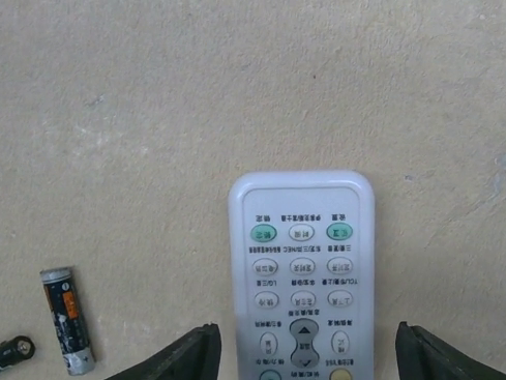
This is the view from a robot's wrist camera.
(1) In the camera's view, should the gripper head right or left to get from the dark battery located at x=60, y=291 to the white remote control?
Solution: right
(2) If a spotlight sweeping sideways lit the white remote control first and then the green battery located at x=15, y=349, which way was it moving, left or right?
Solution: left
